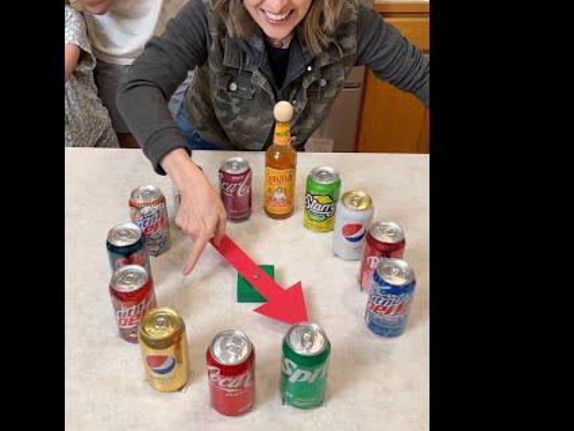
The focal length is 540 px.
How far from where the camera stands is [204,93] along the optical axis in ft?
4.76

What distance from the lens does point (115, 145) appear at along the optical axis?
1786 millimetres

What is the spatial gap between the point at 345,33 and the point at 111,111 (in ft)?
3.10

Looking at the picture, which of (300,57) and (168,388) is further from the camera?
(300,57)

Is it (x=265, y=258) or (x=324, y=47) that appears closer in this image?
(x=265, y=258)

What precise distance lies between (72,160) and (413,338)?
2.84 ft

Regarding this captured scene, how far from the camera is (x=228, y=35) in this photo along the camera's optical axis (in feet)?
4.12

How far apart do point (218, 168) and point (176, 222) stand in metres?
0.23

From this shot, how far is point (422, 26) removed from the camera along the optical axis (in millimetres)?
2135

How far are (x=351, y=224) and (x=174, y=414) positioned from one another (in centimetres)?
46

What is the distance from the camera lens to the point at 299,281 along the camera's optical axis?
1034 mm

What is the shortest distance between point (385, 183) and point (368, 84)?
1.12 metres

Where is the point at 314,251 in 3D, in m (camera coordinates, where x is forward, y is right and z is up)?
(1.10, 0.05, -0.07)

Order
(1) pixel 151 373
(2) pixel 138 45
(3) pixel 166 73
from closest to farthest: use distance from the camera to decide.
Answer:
(1) pixel 151 373, (3) pixel 166 73, (2) pixel 138 45

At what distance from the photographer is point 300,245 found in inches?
43.8

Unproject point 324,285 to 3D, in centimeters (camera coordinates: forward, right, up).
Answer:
(103, 7, -13)

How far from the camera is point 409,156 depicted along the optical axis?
53.5 inches

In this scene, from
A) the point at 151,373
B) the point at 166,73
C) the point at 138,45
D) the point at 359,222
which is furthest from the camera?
the point at 138,45

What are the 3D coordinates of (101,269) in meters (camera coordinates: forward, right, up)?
(1.03, -0.36, -0.11)

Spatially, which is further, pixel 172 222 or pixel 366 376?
pixel 172 222

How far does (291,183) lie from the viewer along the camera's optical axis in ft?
3.68

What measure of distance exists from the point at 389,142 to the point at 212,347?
1820 mm

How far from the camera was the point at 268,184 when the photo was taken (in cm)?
113
